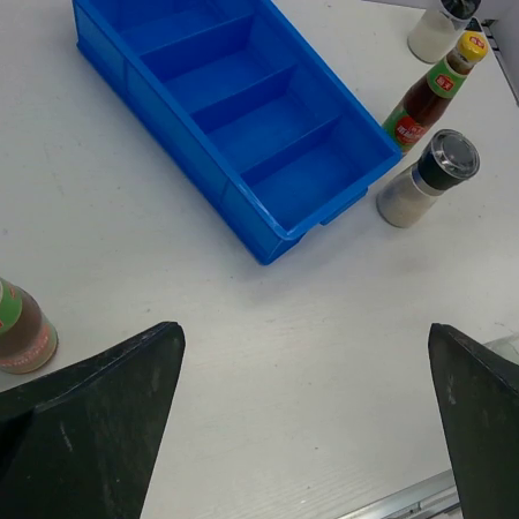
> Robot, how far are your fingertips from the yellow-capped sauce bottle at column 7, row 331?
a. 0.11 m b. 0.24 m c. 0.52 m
b
